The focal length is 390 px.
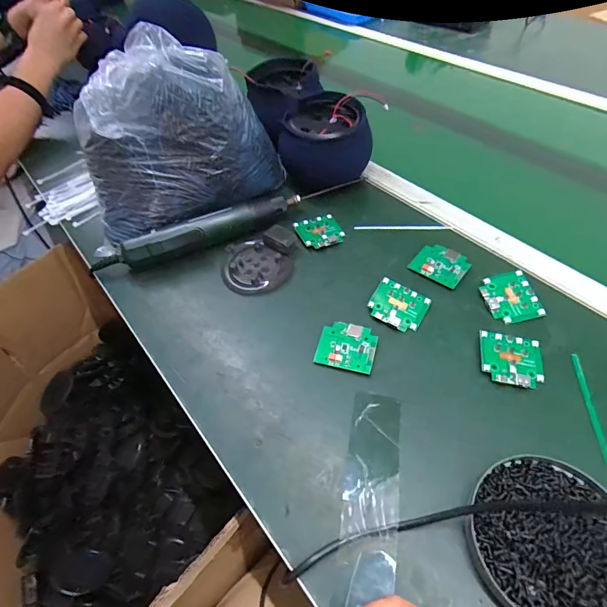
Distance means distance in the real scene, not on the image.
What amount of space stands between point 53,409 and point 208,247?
0.63m

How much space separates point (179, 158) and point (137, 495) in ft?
2.33

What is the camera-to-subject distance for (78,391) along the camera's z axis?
2.847 feet

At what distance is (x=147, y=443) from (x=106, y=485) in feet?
0.37

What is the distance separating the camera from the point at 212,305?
0.47 meters

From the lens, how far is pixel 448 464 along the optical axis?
0.34m

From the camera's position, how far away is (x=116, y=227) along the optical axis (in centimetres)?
53.9

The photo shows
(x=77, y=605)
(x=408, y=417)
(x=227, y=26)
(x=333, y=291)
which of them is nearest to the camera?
(x=408, y=417)

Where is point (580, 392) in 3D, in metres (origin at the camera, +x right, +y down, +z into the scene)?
(0.263, 0.084, 0.366)

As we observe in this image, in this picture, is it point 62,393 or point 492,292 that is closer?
point 492,292

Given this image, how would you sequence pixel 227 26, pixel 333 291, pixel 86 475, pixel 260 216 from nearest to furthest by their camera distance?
pixel 333 291 < pixel 260 216 < pixel 86 475 < pixel 227 26

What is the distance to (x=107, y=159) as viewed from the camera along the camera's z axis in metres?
0.50

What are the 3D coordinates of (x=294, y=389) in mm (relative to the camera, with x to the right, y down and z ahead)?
(-9, 86, 386)

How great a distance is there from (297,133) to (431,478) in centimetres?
46.1

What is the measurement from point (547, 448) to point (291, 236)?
0.36 metres

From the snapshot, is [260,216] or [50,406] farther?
[50,406]

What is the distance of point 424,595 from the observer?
0.919 feet

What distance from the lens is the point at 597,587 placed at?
0.26 meters

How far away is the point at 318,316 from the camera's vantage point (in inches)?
17.34

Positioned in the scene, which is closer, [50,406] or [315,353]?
[315,353]

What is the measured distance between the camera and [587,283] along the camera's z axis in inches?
17.97

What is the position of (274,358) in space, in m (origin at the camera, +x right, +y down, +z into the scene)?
(-0.031, 0.058, 0.410)

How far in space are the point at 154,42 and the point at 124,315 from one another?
0.32m
